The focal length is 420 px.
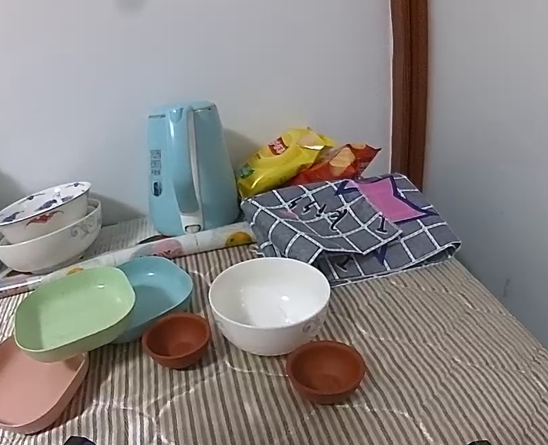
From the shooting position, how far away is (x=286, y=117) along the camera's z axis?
0.78 m

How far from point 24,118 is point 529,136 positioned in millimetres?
818

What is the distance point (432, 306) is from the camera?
472 millimetres

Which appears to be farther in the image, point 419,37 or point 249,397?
point 419,37

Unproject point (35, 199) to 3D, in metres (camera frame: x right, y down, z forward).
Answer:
(-0.429, -0.063, 0.675)

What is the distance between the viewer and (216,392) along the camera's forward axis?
36.8 centimetres

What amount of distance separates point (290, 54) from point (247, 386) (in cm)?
60.0

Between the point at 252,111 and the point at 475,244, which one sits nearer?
the point at 475,244

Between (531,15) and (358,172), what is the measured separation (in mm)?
373

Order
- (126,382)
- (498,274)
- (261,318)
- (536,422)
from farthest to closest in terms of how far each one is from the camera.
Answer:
(498,274) > (261,318) > (126,382) > (536,422)

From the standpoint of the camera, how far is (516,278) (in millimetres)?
590

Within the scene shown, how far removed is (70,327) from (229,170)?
349 millimetres

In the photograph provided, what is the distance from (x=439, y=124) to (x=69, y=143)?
67.8 cm

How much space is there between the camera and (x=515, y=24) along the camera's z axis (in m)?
0.50

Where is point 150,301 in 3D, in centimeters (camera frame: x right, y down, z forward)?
(-15.6, 9.5, 50.4)

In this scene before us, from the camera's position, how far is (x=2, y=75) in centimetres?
60.4

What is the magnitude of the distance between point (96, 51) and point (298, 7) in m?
0.36

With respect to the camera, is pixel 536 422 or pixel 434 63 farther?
pixel 434 63

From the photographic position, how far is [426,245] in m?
0.55

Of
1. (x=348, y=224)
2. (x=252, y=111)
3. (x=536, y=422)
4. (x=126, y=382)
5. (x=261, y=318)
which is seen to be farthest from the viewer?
(x=252, y=111)

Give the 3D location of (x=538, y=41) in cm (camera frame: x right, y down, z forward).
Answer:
(35.8, -27.9, 46.3)

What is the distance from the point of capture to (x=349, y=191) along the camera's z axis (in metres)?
0.61

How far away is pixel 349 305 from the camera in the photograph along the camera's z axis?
0.48m
